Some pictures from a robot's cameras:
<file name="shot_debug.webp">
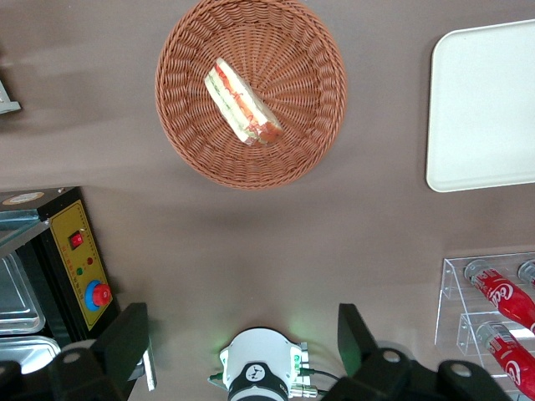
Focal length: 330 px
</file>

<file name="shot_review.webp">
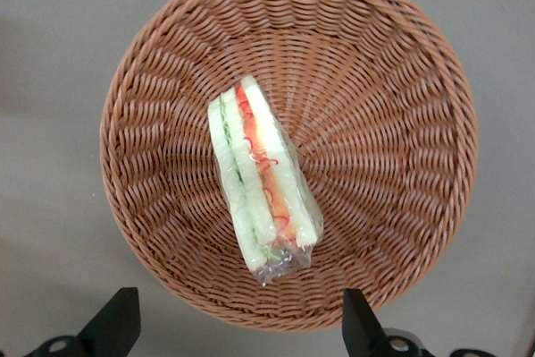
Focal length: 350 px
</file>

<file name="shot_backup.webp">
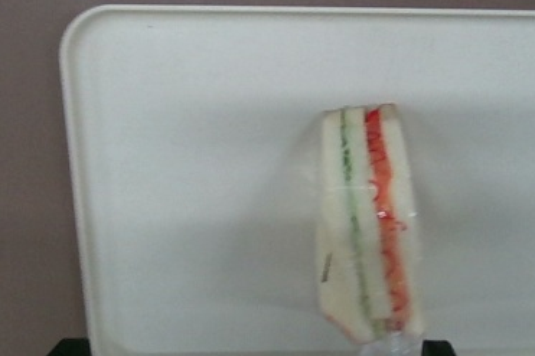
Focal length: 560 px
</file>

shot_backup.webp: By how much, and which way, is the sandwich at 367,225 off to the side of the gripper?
5.0 centimetres right

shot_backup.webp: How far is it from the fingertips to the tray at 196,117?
22.5 centimetres

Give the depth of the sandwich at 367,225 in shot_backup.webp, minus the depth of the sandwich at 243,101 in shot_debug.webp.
-13.1 centimetres

